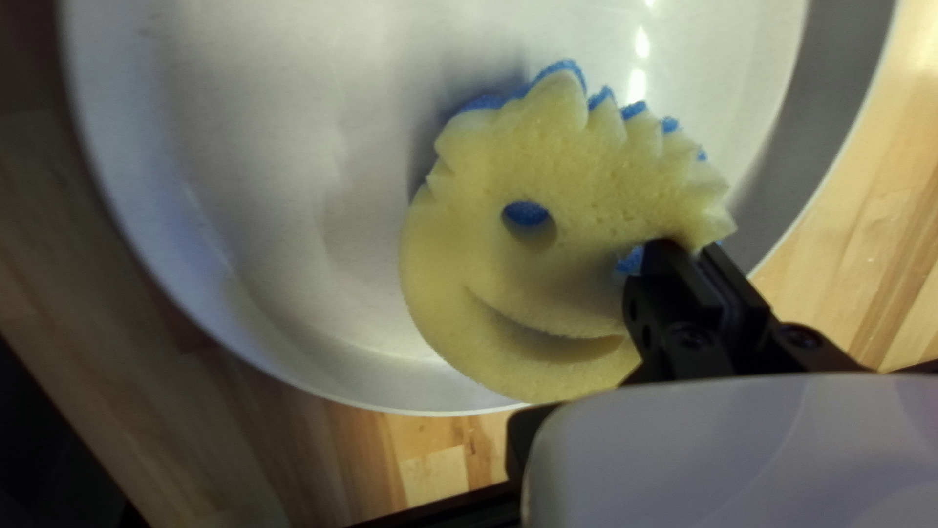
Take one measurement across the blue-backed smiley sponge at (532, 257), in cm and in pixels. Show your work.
Actual size ≈ 10.1 cm
Edge pixels: (454, 367), (643, 103)
Size in pixels = √((643 - 454)² + (367 - 103)²) = 325 px
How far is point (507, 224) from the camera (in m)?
0.155
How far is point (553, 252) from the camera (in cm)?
15.1
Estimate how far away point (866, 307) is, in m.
0.303
